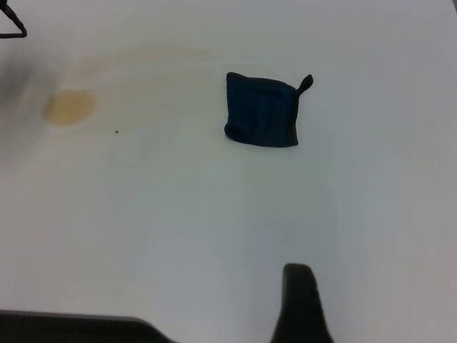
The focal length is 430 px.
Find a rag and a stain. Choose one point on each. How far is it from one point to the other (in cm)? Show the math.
Rag: at (261, 110), depth ~ 60.3 cm
Stain: at (70, 108), depth ~ 61.6 cm
Gap in the image plane ~ 26.9 cm
Depth gap = 61.6 - 60.3 = 1.3 cm
Distance = sqrt(gap in the image plane**2 + depth gap**2) = sqrt(26.9**2 + 1.3**2) = 26.9 cm
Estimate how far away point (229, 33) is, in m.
0.698
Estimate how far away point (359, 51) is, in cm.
67.4
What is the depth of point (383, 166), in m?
0.559
